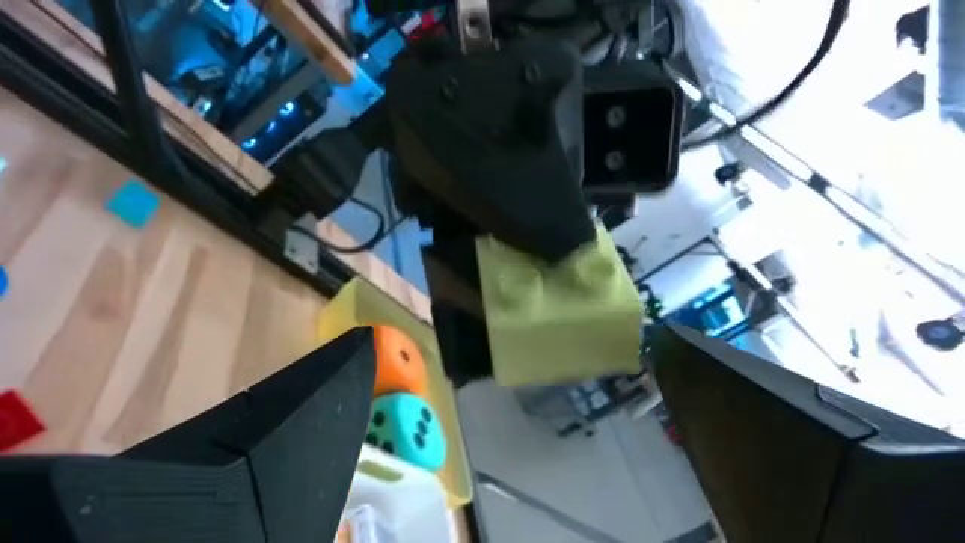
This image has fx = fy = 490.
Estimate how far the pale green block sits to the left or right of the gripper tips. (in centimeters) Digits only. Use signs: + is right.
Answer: 0.6
